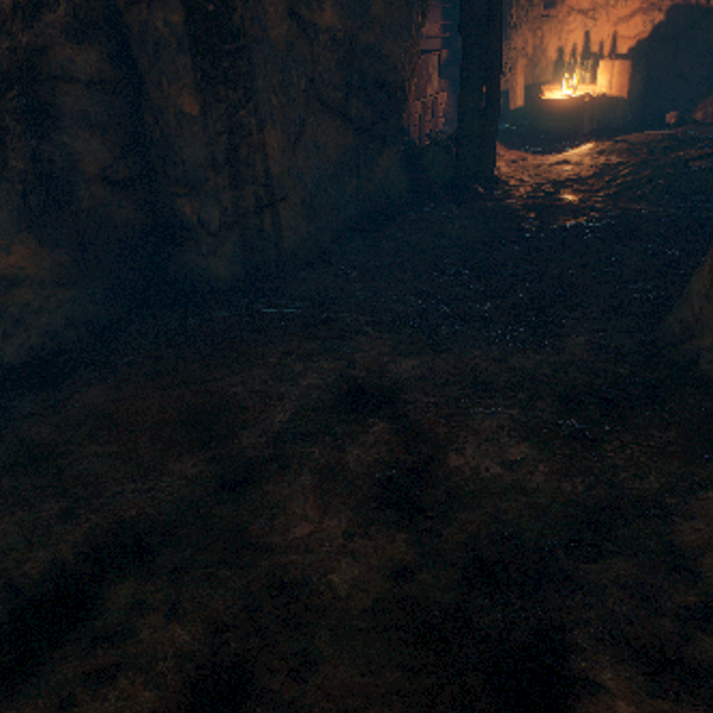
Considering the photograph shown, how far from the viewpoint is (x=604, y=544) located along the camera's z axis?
4.08m

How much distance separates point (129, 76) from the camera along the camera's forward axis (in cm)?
811

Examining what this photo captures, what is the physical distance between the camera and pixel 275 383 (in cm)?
593

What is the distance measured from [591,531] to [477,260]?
4882 millimetres

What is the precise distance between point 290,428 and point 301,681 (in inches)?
95.4

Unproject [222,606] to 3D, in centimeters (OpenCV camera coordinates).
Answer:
(-76, 141, 363)

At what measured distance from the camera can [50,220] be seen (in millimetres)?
7942

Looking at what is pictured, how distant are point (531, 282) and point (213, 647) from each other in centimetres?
552

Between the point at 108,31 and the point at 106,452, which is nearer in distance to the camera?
the point at 106,452

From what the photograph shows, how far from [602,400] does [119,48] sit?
20.8ft

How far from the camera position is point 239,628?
349 centimetres

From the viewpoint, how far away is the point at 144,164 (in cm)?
850

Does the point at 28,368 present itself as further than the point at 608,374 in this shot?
Yes

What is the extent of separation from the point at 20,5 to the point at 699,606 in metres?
7.50

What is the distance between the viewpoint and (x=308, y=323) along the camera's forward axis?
6.90 meters

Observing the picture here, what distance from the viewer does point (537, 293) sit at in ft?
24.6

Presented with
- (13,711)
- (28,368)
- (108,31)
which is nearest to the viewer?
(13,711)

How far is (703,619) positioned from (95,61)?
305 inches

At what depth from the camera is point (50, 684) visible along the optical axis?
10.5 feet

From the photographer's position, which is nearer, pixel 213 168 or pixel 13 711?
pixel 13 711

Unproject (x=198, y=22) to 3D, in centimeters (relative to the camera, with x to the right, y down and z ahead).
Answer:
(-161, -321, 729)

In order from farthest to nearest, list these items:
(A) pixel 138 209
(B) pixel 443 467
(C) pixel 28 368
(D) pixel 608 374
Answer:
(A) pixel 138 209, (C) pixel 28 368, (D) pixel 608 374, (B) pixel 443 467

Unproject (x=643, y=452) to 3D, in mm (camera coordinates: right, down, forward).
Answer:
(1898, 686, 4830)
